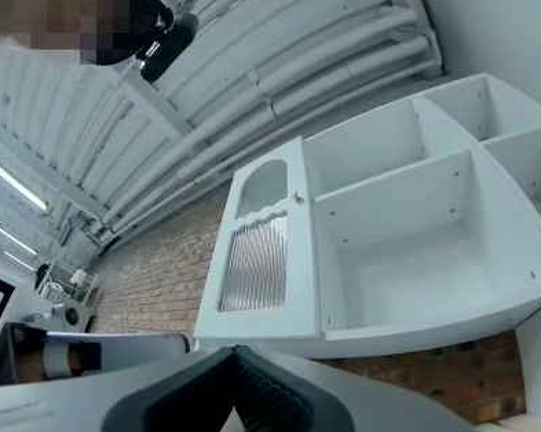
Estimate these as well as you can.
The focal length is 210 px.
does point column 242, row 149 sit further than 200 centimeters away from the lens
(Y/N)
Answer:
N
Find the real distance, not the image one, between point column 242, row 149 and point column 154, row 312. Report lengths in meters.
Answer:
1.268 meters
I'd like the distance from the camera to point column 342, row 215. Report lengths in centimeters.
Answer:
54.8 centimeters
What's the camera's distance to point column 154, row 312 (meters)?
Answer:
1.075 meters
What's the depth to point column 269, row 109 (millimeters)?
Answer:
1253 millimeters
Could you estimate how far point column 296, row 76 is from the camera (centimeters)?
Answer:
113.7 centimeters
